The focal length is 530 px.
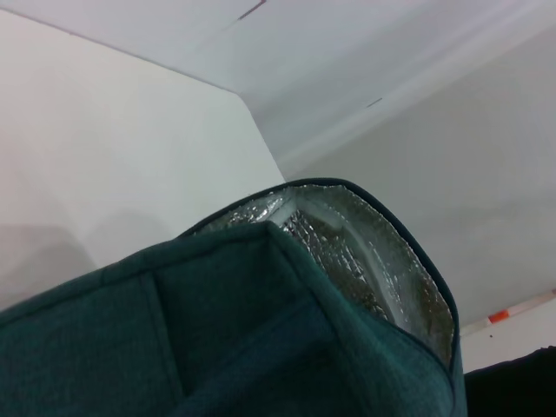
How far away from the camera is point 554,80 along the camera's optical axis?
1264 mm

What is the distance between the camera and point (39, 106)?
0.382 metres

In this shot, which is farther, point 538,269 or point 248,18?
point 538,269

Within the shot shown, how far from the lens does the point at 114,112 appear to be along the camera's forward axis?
1.534 feet

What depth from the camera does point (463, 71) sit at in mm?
1282

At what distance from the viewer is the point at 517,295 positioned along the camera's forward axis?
141.4 cm

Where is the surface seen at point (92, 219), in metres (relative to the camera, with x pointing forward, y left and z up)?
(0.371, 0.125, -0.006)

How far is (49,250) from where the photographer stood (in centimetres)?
32.3

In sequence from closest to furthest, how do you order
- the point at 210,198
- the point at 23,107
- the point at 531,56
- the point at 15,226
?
the point at 15,226 < the point at 23,107 < the point at 210,198 < the point at 531,56

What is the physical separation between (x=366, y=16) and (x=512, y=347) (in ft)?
3.607

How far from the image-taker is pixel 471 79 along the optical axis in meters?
1.316

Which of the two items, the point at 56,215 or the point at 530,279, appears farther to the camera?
the point at 530,279

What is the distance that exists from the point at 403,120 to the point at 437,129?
0.088m

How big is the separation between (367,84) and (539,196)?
0.603 m

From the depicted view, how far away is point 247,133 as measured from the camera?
2.473 ft

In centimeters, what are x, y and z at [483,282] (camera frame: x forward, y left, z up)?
(142.3, -56.2, -19.2)

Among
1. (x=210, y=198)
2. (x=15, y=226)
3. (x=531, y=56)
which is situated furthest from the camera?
(x=531, y=56)

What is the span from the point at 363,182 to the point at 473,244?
0.331 meters

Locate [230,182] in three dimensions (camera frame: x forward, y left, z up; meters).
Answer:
(0.617, 0.049, 0.033)

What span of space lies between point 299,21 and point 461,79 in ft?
2.637

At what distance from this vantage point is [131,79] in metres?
0.527

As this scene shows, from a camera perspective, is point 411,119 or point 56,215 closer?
point 56,215

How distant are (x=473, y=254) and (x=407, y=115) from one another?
40.7cm
